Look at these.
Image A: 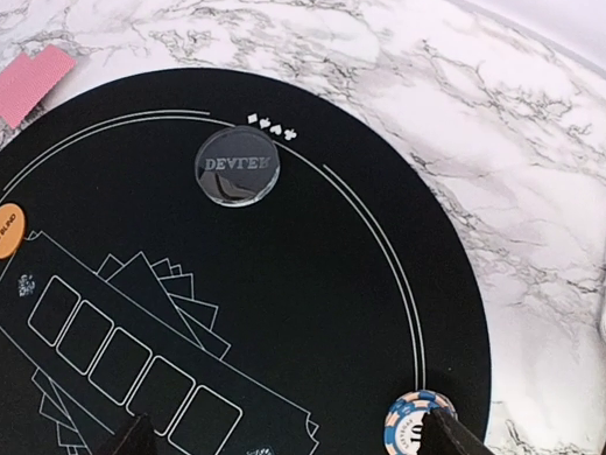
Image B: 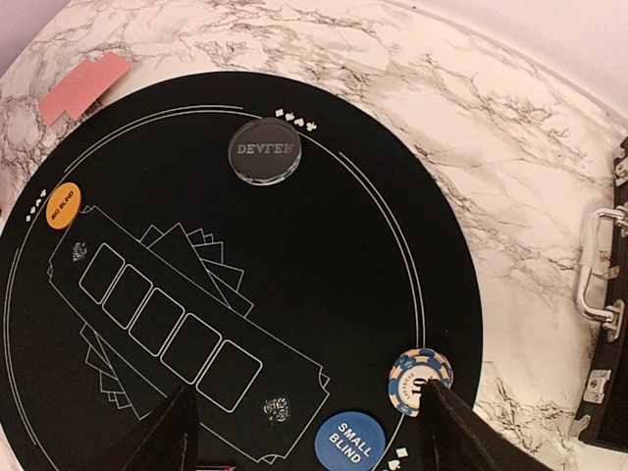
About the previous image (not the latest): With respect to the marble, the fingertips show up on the left side of the frame.
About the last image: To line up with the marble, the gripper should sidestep right.
